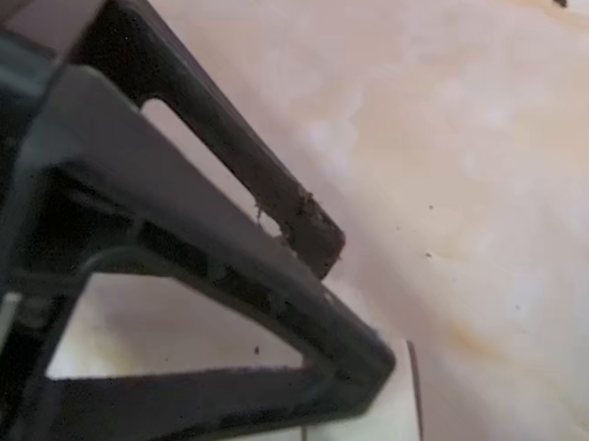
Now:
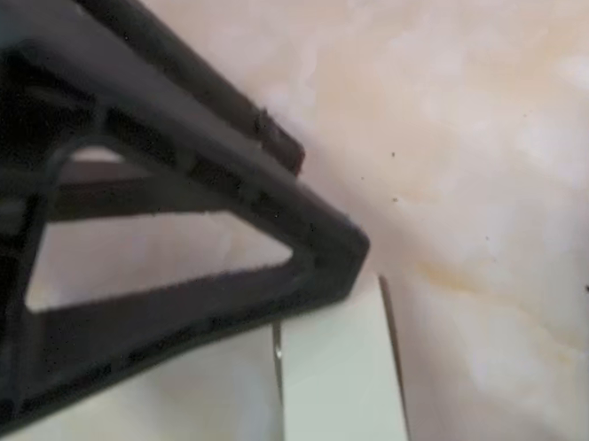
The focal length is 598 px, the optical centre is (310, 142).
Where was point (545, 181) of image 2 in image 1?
[582, 255]
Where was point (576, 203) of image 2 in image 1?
out of view
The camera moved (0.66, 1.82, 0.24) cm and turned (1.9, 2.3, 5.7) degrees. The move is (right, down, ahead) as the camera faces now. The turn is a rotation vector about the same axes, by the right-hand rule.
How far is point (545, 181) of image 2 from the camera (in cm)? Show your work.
In image 1: (582, 255)
Lens distortion: small, but non-square pixels can throw off triangulation
Depth by eye ≈ 17.5 cm
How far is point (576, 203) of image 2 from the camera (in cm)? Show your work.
In image 1: out of view, so can't triangulate
Depth by eye ≈ 17.0 cm
